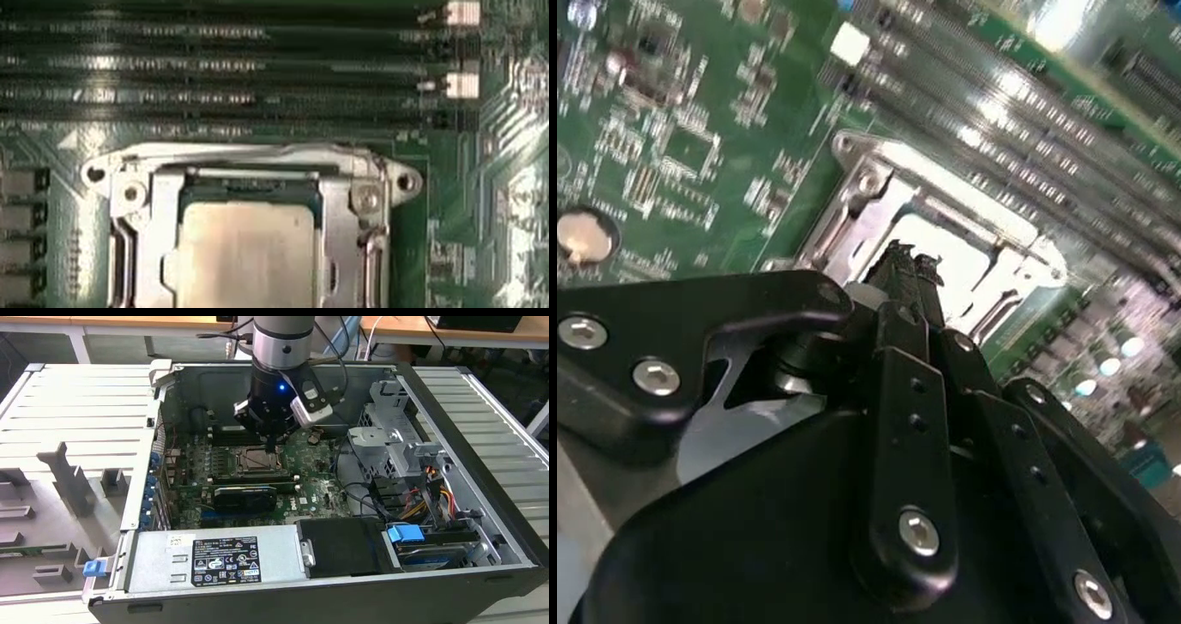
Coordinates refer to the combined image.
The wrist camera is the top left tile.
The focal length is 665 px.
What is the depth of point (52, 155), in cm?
20.1
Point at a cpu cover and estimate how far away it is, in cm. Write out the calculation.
Pixel: (248, 172)
Edge pixels: (108, 270), (387, 273)
Span in pixels = sqrt((387 - 108)^2 + (273 - 270)^2) = 279 px
Physical span: about 8.2 cm
Depth = focal length * physical span / span in pixels = 665 * 8.2 / 279 = 19.5 cm
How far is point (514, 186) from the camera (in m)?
0.200
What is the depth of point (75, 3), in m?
0.202
